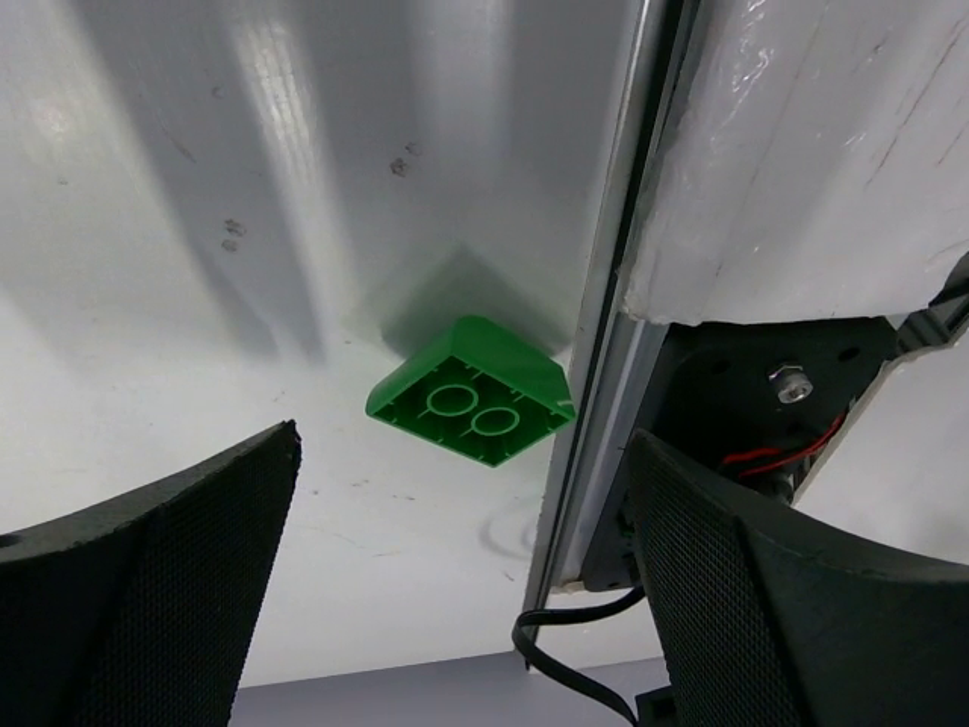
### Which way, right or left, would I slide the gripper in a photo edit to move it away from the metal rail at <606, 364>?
left

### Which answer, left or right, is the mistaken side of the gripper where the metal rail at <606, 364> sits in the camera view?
left

